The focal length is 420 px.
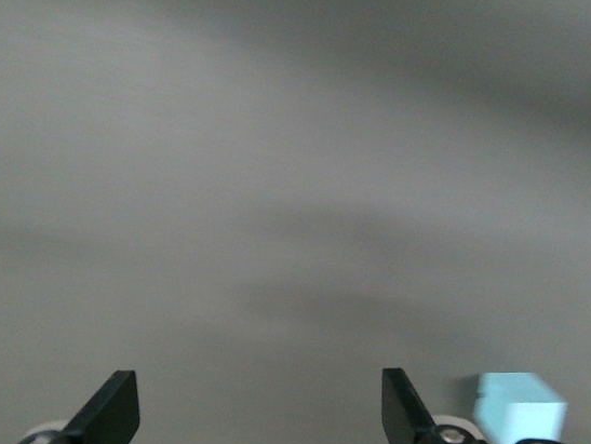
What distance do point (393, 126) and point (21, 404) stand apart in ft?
1.695

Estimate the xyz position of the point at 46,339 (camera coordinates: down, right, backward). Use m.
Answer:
(0.130, -0.275, -0.450)

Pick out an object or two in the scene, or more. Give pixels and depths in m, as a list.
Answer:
- blue cube [520,408]: 0.443 m

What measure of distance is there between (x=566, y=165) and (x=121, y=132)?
0.459m

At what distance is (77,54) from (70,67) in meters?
0.014

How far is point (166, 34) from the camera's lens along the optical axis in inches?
15.50

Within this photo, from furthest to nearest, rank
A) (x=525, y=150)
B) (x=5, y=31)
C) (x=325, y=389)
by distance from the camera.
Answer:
1. (x=325, y=389)
2. (x=525, y=150)
3. (x=5, y=31)

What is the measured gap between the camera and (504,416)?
1.493 feet

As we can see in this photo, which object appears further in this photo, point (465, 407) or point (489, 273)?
point (465, 407)

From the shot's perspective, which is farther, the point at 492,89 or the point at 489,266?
the point at 489,266

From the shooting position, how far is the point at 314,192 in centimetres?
43.5

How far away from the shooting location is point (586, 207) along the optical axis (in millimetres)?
458

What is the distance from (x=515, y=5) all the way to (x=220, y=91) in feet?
0.963

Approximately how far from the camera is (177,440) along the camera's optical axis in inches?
19.21

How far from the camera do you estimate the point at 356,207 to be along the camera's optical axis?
0.441 m

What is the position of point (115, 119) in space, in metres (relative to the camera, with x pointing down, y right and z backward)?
(-0.100, -0.176, -0.406)

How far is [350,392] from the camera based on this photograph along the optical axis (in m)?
0.489

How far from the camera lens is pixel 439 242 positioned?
455 mm
